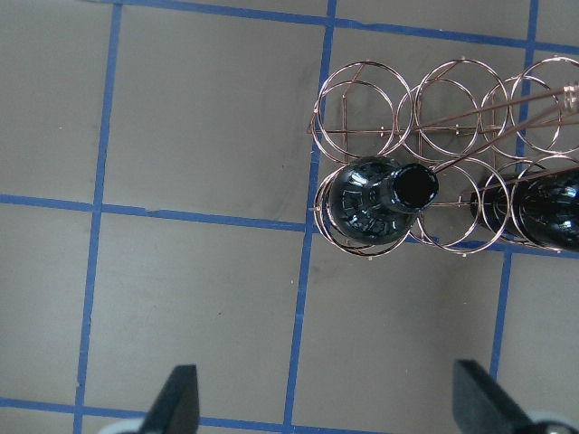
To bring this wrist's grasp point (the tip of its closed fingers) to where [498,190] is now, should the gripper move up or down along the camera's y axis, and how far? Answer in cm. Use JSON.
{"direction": "up", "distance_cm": 8.4}

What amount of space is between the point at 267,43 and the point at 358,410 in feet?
1.440

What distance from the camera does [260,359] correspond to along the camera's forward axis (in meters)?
0.487

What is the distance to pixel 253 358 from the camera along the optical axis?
48.7 cm

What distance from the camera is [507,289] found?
490 millimetres

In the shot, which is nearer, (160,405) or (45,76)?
(160,405)

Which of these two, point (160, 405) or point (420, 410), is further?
point (420, 410)

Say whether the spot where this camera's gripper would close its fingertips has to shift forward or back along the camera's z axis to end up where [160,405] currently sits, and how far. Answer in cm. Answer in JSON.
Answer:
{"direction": "back", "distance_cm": 4.3}

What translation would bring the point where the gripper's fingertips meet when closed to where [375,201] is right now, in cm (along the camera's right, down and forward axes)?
(4.7, -7.0, 14.0)

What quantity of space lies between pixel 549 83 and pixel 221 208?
40.8cm

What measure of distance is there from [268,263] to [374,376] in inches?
7.20

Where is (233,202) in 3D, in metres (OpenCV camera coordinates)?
(-0.070, -0.013, 0.481)

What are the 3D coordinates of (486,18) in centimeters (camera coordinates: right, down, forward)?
(22.0, -22.6, 48.0)

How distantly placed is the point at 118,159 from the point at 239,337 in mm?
247

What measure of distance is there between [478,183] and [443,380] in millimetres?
235

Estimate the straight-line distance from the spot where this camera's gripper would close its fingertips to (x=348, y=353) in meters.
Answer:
0.349

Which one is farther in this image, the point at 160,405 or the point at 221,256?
the point at 221,256

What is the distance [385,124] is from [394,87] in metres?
0.043

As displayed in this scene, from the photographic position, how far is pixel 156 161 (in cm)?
47.7

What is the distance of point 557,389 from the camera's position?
49.5 centimetres

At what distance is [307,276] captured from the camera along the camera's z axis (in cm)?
48.5

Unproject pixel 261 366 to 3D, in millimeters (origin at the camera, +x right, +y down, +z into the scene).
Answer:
(-39, 178, 487)

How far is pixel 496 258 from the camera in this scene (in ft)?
1.602

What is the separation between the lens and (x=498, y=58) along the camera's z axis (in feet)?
1.580

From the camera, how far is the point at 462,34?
18.89 inches
